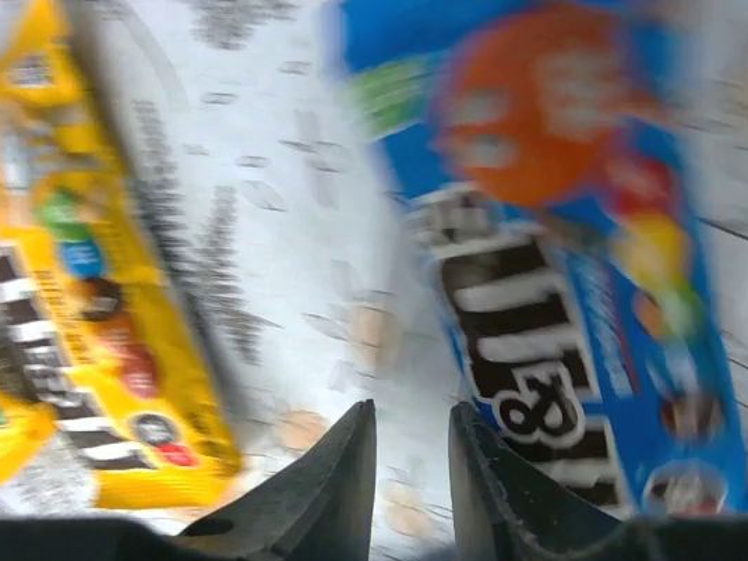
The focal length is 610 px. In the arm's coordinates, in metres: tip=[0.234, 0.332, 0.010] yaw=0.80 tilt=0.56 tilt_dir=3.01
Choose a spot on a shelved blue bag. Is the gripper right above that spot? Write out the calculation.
Shelved blue bag: at (514, 91)
Spot straight below the gripper: (419, 404)
Error right in the picture ≈ 0.023 m
Error up in the picture ≈ 0.075 m
Picture right, in the arm's axes = (cos(yaw), sin(yaw)) = (cos(0.80), sin(0.80)) = (0.697, 0.717)
Picture up, in the arm's axes = (-sin(yaw), cos(yaw)) = (-0.717, 0.697)
Move = error right × picture right + error up × picture up = 0.023 × (0.697, 0.717) + 0.075 × (-0.717, 0.697) = (-0.038, 0.069) m
Goal = tip + move = (0.234, 0.332) + (-0.038, 0.069) = (0.196, 0.401) m
Distance to move = √((-0.038)² + 0.069²) = 0.079 m
Lined up (within 0.02 m)? 0.079 ≥ 0.02, so no
